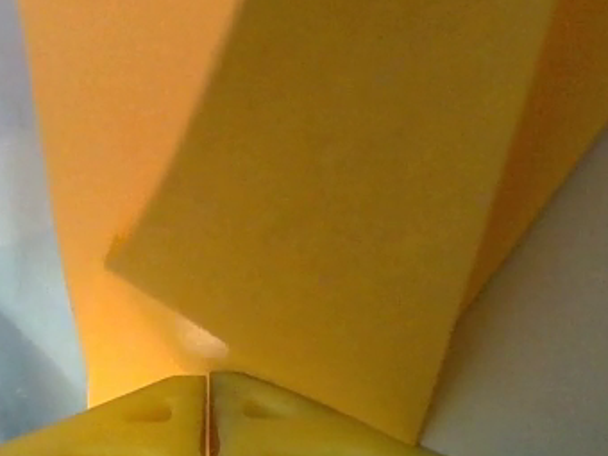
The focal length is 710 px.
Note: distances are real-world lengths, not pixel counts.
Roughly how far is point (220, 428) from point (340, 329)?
0.02 meters

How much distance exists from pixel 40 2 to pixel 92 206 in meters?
0.03

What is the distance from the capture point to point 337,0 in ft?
0.20

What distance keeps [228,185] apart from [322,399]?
2.6 cm

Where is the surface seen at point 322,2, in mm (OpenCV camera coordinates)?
(2, -20, 62)

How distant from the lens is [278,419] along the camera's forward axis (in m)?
0.08

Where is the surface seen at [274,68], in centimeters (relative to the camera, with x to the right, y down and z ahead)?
(-0.3, -1.6, 6.9)

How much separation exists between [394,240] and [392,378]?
0.01 metres

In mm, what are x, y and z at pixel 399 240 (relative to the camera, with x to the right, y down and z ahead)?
(8, 1, 66)

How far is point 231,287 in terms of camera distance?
8.6 cm

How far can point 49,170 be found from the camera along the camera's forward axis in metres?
0.11

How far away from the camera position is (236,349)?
90 millimetres

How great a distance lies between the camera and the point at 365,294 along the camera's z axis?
71mm

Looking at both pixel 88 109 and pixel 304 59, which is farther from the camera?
pixel 88 109

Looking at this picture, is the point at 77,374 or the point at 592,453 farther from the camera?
the point at 77,374

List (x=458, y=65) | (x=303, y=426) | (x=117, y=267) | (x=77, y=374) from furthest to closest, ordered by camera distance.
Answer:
(x=77, y=374), (x=117, y=267), (x=303, y=426), (x=458, y=65)

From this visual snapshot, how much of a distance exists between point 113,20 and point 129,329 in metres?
0.05

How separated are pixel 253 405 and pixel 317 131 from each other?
0.03 meters

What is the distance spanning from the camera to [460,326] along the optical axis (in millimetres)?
65

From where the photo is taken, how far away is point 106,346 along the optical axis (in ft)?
0.39

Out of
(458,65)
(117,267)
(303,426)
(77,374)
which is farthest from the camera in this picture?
(77,374)

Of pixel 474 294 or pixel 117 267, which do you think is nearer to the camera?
pixel 474 294

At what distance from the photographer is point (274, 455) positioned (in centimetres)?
7.3
